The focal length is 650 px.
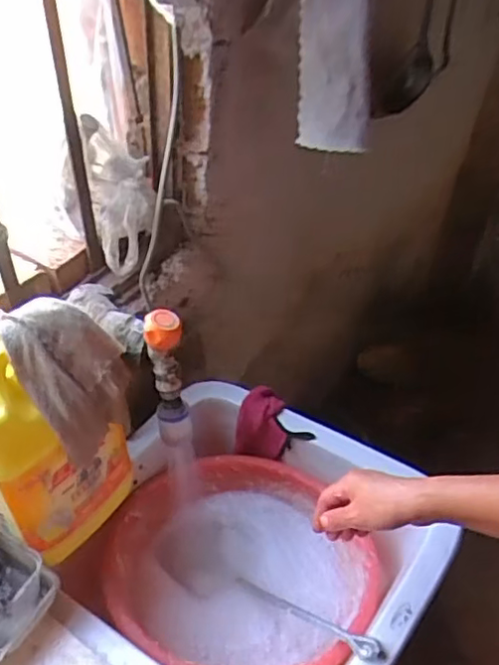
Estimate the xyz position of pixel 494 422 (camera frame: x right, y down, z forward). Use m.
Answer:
(0.697, 0.262, 1.858)

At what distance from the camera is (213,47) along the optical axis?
2.675 ft

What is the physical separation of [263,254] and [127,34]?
47.4 centimetres

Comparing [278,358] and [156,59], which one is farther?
[278,358]

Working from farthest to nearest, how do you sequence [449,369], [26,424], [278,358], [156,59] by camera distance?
[449,369], [278,358], [156,59], [26,424]

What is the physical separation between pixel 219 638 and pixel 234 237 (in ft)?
1.982

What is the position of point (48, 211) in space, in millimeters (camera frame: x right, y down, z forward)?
(-280, -164, 919)

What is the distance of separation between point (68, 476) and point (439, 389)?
1.392 m

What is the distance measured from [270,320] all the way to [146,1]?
0.677m

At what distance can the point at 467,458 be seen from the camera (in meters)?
1.816

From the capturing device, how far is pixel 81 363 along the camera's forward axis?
0.684 metres

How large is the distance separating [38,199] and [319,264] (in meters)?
0.707

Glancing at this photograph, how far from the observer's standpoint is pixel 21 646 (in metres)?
0.676

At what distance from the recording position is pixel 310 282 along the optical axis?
1.462 meters

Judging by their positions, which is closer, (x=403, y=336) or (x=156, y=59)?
(x=156, y=59)

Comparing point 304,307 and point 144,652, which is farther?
point 304,307

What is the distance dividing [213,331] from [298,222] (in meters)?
0.302

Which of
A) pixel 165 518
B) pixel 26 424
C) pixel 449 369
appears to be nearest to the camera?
pixel 26 424

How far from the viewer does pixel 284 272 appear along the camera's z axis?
1.352m

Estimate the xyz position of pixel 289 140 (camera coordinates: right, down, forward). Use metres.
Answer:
(0.062, -0.300, 1.090)

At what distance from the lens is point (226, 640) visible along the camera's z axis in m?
0.805

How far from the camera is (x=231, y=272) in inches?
42.99

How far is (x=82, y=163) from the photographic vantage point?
0.841m
